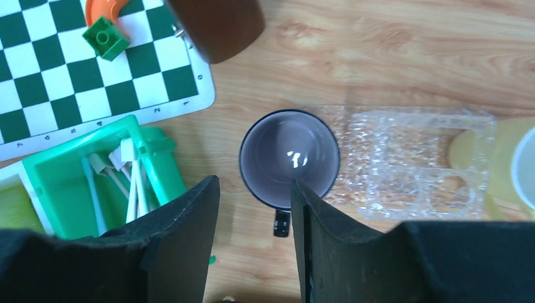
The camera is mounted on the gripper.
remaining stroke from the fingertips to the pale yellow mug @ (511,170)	4.3 centimetres.
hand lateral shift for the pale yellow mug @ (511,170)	Right 20.2 centimetres.
